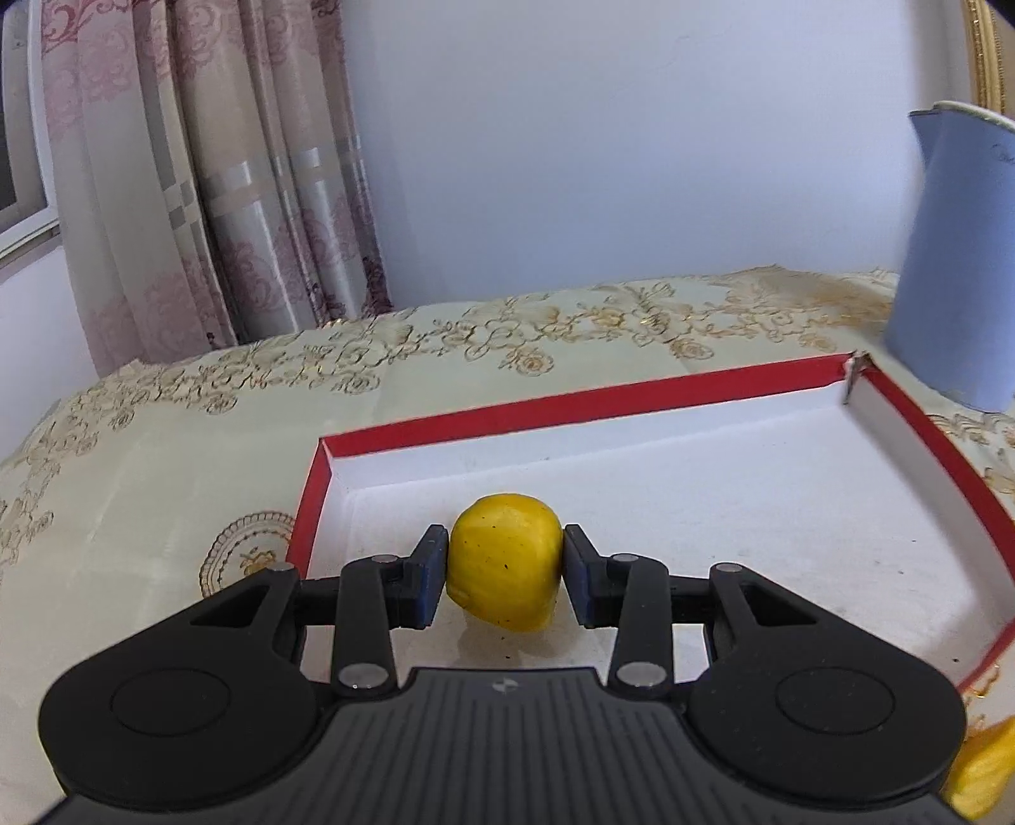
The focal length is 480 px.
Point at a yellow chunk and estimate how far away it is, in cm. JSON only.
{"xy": [505, 545], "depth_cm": 13.1}
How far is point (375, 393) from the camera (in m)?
0.31
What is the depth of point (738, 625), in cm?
6.7
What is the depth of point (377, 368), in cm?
34.1
